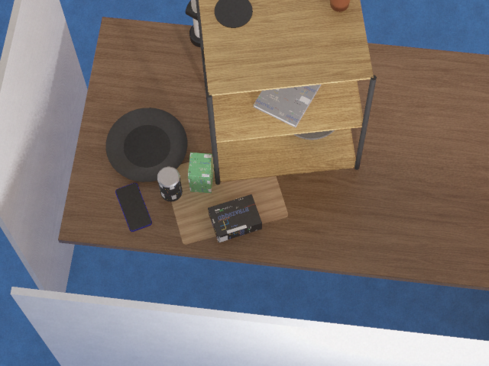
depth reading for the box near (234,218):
333 cm
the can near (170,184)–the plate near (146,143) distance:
24 cm
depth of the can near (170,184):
330 cm
